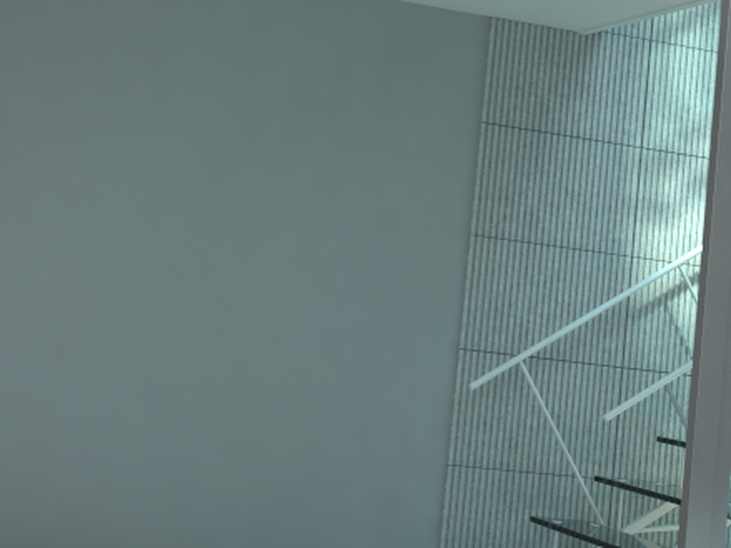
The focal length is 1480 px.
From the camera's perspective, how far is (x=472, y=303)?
5.33 meters

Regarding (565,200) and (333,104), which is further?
(565,200)

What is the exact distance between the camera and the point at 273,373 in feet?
16.6

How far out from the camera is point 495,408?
5375 mm

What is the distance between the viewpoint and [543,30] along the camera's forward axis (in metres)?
5.43

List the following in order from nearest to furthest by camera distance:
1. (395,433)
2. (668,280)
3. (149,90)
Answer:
(149,90) → (395,433) → (668,280)

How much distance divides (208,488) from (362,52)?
1589 mm

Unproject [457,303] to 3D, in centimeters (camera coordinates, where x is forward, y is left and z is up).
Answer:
(533, -32, -10)

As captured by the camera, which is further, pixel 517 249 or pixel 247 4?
pixel 517 249

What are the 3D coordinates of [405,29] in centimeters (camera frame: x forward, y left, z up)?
(524, -14, 87)

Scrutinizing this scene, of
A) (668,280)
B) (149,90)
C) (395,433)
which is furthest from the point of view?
(668,280)

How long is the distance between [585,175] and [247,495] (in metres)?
1.69

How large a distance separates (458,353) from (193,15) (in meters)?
1.51

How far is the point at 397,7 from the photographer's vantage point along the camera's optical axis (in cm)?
522

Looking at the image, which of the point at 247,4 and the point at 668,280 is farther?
the point at 668,280

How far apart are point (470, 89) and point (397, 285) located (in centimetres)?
76

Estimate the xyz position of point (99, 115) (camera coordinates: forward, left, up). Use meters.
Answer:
(4.81, 0.88, 0.52)

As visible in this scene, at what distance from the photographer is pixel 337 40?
16.9 feet

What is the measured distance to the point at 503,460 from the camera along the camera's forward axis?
5.39 meters

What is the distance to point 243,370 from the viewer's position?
5024 millimetres

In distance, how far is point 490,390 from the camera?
537 centimetres

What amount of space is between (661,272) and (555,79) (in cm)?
79

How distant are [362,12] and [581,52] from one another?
86 centimetres
